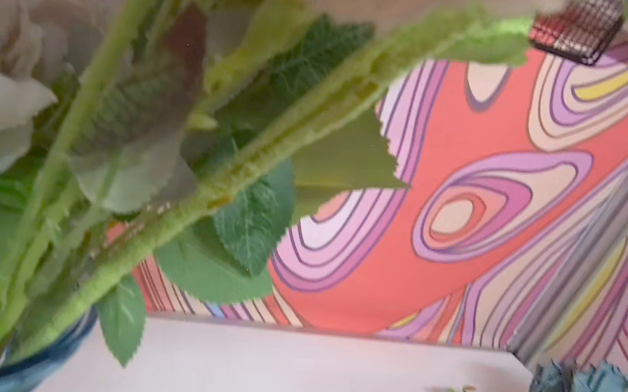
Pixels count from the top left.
How far is point column 337, row 105 from point column 449, row 272, in centimeters?
Answer: 65.3cm
In this picture, how far from the camera is point column 151, row 220, in centimeters?
Answer: 11.7cm
What's the camera's distance to point column 593, row 171, in centimeters?
Answer: 74.6cm
Say whether point column 449, row 272 is located less than 44cm from the camera that shot this. (yes/no)
Answer: no
